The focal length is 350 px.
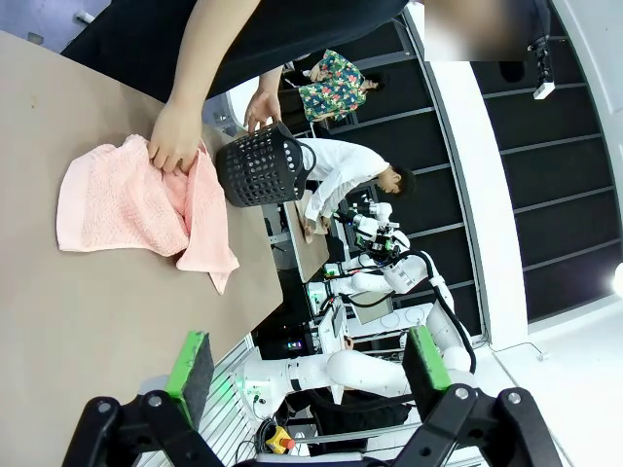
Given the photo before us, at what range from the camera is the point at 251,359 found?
3.821ft

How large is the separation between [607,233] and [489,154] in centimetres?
225.5

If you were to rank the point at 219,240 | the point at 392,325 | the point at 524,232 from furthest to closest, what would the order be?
the point at 524,232, the point at 392,325, the point at 219,240

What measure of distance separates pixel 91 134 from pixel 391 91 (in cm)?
481.3

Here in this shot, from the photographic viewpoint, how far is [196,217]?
66.6 cm

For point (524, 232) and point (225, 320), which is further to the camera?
point (524, 232)

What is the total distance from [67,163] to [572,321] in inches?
221.48

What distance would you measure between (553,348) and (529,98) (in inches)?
131.82

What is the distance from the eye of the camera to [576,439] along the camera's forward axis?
6.767ft

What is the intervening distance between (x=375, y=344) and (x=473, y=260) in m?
1.832

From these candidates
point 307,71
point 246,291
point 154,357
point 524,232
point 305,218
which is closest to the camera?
point 154,357

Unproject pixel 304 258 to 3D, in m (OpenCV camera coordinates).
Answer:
(-0.039, 0.116, 2.165)

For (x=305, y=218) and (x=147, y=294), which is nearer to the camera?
(x=147, y=294)

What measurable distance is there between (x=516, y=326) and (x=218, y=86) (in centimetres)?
495.2

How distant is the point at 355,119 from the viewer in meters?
4.781

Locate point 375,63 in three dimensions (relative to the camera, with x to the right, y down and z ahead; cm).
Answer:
(92.3, -250.8, 457.1)

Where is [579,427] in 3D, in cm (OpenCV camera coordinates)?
(242.4, 169.7, 217.4)

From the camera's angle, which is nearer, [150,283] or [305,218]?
[150,283]

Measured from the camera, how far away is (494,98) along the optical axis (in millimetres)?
4030

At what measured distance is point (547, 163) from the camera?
396.3 cm

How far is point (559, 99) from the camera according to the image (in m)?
3.782

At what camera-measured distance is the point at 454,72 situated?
413.5 cm

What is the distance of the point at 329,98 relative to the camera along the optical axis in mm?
2974
